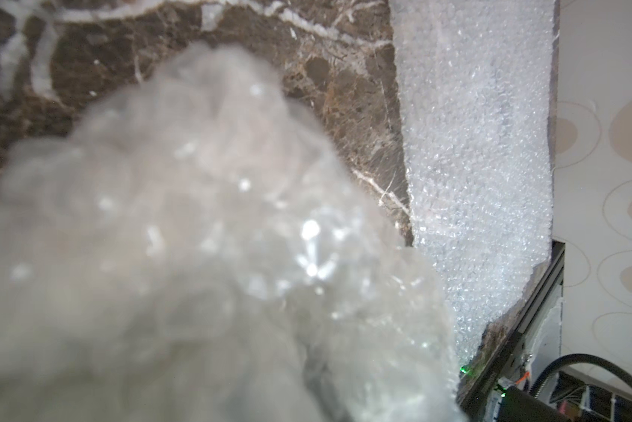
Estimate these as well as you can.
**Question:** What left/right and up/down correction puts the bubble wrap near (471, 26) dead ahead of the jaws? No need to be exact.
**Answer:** right 156 millimetres; up 114 millimetres

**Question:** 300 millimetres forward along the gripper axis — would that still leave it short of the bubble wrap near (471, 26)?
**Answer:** no

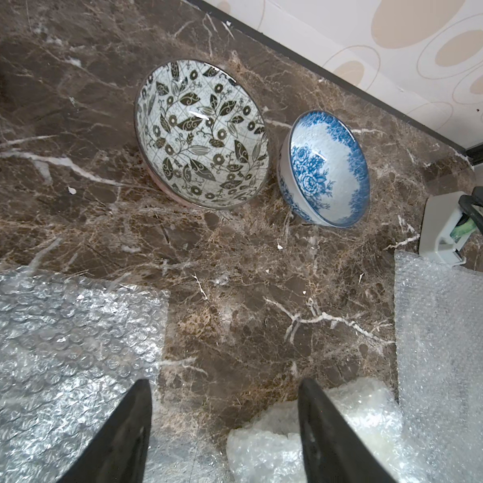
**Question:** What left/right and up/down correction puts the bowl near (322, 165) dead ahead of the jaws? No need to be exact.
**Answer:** right 119 millimetres; up 18 millimetres

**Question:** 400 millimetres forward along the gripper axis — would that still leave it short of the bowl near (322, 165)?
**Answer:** no

